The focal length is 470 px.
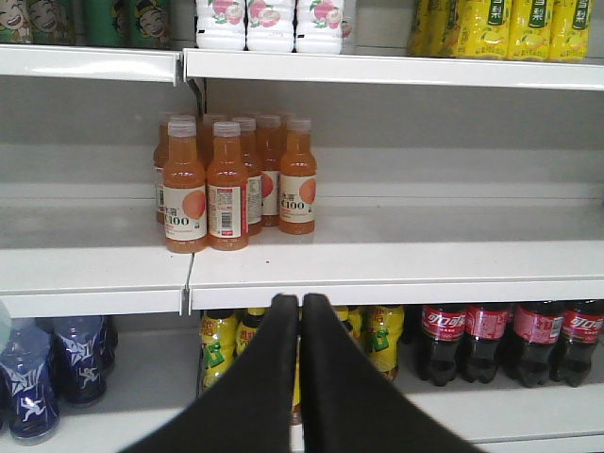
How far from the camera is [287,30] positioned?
0.610 m

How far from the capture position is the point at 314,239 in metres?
0.793

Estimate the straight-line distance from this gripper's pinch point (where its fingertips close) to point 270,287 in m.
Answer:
0.523

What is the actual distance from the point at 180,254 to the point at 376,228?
34.9 cm

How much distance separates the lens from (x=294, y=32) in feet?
2.061

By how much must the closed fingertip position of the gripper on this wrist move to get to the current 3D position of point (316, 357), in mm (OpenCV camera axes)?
(3, -3, -33)

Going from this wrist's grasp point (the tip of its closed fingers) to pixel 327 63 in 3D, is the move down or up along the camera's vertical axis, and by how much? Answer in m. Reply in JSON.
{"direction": "up", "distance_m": 0.201}

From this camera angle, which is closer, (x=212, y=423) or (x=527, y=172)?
(x=212, y=423)

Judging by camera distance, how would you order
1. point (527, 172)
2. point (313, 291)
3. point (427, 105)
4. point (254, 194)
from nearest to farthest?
point (313, 291) < point (254, 194) < point (427, 105) < point (527, 172)

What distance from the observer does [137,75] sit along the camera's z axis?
51.8 centimetres

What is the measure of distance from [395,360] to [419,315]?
9.8cm

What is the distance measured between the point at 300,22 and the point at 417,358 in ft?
2.171

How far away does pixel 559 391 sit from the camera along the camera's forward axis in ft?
2.944

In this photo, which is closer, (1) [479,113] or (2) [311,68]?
(2) [311,68]

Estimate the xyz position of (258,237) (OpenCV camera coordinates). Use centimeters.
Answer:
(-7.1, 4.2, 78.9)

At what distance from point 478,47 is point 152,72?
1.438 ft

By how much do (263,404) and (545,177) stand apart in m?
1.093

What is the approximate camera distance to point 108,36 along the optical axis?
0.769 m

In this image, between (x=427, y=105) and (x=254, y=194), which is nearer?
(x=254, y=194)

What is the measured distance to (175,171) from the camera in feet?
2.248

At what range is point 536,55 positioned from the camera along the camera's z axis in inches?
26.09

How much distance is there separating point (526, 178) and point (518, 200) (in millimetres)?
49

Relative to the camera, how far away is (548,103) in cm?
96.2

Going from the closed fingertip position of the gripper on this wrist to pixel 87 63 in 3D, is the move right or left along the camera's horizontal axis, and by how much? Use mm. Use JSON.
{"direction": "left", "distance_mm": 229}

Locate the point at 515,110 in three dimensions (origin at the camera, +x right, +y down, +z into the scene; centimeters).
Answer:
(43.8, -20.7, 96.1)

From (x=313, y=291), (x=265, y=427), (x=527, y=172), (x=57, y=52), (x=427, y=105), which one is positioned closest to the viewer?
(x=265, y=427)

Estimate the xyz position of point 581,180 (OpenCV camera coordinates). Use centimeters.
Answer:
(61.3, -6.9, 102.9)
